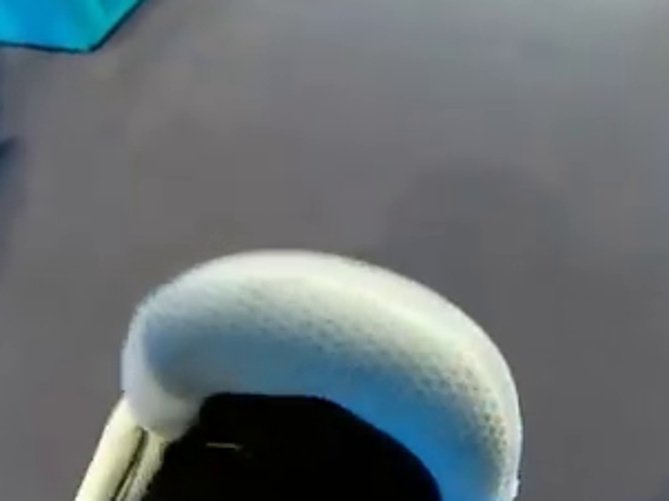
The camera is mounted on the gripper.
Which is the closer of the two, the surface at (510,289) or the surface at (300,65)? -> surface at (510,289)
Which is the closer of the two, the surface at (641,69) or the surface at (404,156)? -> surface at (404,156)
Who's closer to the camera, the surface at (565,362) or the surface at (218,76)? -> surface at (565,362)
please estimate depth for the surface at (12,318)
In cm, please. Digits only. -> 15.5
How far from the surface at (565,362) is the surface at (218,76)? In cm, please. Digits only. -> 20.1
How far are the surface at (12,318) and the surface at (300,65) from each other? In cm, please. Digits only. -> 17.7
